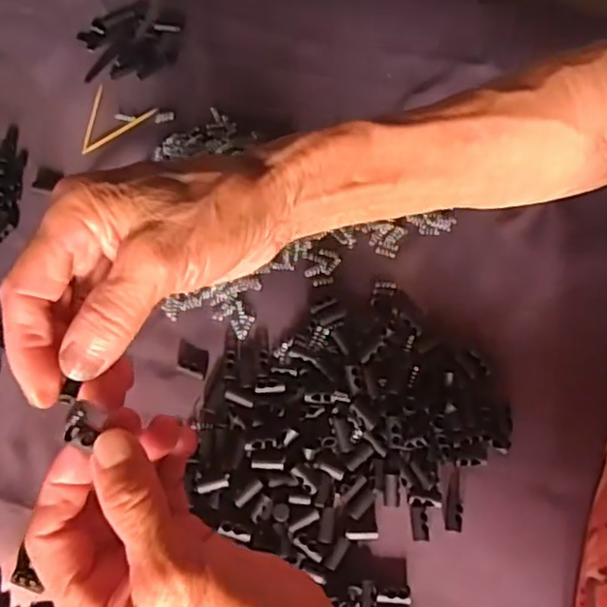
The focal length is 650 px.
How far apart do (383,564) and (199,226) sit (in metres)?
0.228

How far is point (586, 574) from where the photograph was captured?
1.139ft

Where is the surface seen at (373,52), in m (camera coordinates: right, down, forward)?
(0.052, -0.189, 0.487)

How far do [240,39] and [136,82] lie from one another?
0.282 ft

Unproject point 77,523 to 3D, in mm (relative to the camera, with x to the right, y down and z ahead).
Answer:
(-82, 80, 233)

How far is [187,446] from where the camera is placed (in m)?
0.262

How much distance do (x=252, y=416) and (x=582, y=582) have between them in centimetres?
19.4

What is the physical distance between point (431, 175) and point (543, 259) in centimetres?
16.3

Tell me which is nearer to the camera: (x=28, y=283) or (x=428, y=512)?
(x=28, y=283)

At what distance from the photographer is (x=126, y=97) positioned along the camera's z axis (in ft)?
1.516

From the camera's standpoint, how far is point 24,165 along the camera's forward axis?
0.436 metres

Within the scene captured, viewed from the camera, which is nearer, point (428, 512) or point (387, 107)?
point (428, 512)

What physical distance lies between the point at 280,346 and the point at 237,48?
9.12 inches

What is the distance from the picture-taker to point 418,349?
0.397 m

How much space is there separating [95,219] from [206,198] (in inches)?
1.55

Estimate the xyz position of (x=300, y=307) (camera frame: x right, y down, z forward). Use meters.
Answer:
(-0.002, 0.002, 0.409)

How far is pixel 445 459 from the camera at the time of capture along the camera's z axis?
1.223 feet

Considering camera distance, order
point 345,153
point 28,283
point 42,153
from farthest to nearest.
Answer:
point 42,153
point 345,153
point 28,283

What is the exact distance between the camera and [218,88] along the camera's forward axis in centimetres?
46.2

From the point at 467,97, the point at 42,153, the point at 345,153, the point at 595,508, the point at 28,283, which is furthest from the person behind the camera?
the point at 42,153

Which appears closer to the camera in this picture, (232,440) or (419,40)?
(232,440)

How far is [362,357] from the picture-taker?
387 millimetres

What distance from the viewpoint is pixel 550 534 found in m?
0.368
